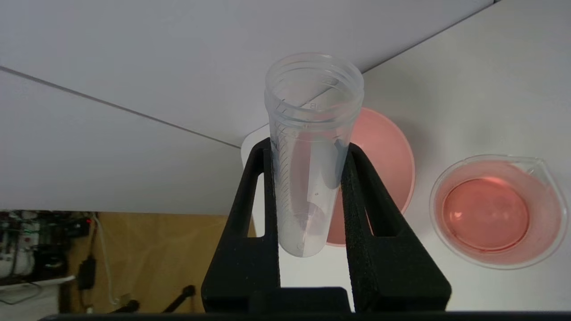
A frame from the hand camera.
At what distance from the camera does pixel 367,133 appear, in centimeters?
33.8 centimeters
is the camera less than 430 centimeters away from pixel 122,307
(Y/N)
Y
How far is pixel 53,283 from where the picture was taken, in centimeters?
212.7 centimeters
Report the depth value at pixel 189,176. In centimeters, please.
57.8 centimeters
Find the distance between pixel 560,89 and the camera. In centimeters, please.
27.9 centimeters
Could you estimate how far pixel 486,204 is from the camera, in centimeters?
29.2 centimeters
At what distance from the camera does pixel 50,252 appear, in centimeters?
215.9 centimeters
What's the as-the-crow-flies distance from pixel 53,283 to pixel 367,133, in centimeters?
272.2 centimeters
